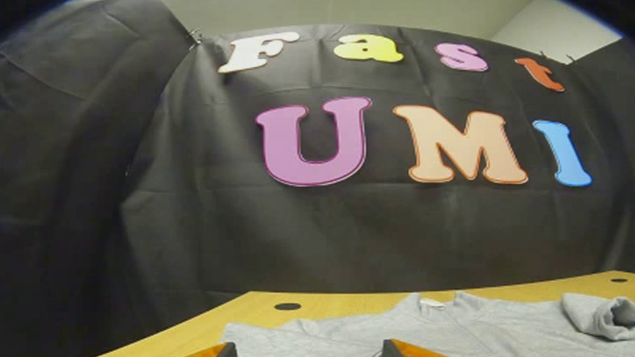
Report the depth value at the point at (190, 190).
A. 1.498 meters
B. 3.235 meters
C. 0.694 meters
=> C.
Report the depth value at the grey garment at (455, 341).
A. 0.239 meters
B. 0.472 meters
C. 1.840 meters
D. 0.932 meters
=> A.
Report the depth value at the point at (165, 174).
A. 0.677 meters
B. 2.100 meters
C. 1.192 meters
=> A.
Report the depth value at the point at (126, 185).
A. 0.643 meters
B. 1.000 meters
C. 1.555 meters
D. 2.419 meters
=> A.
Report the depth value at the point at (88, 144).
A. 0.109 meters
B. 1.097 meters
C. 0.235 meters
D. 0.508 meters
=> D.
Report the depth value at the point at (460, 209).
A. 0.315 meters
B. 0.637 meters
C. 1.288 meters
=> B.
